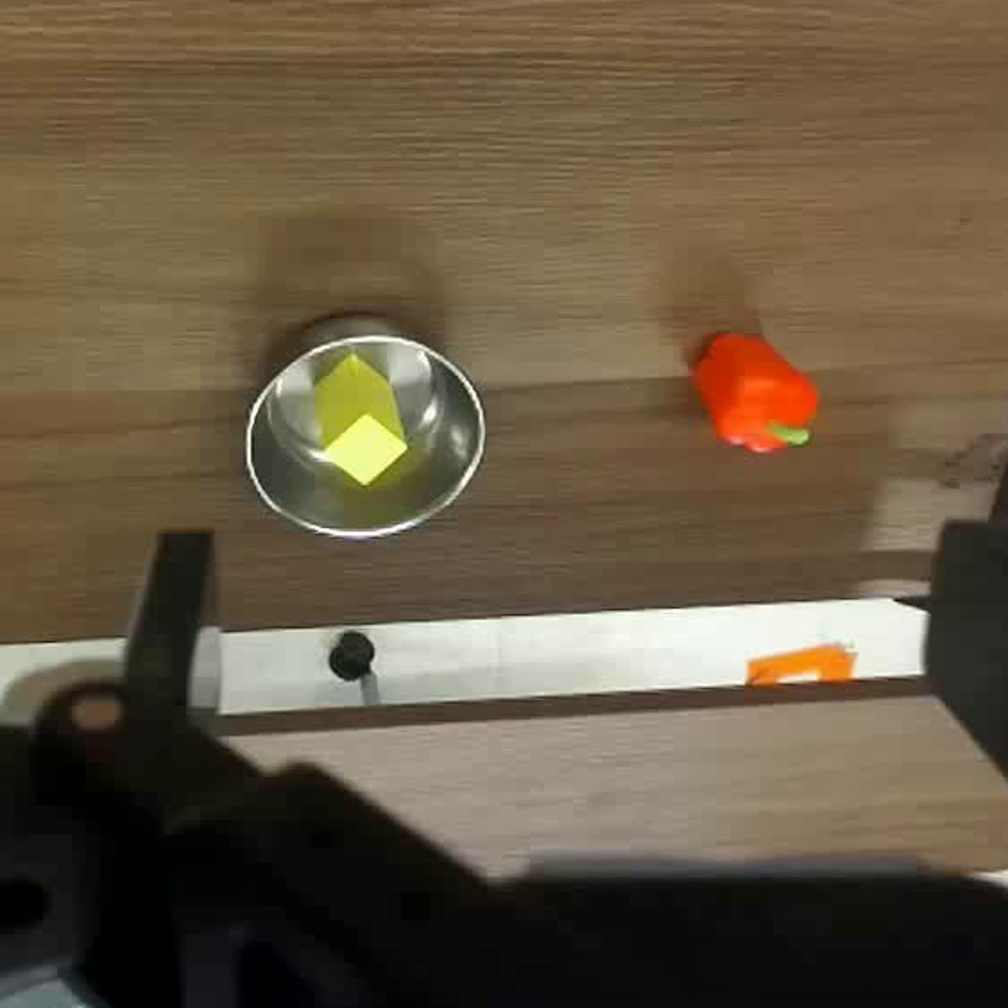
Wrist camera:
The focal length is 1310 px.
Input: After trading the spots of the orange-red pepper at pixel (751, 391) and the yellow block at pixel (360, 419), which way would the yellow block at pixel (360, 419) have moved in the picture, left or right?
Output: right
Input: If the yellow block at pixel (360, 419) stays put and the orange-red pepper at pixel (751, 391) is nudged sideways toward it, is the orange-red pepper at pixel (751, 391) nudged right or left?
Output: left
